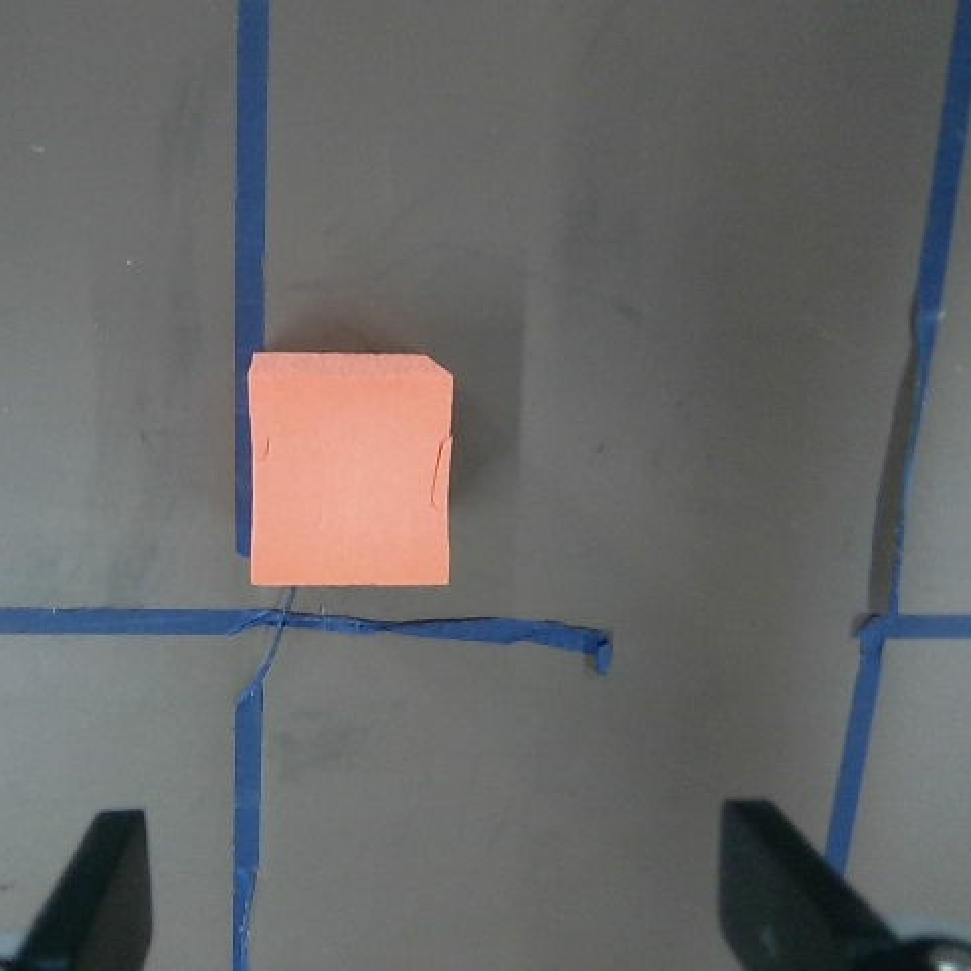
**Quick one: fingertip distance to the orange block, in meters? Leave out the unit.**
0.13

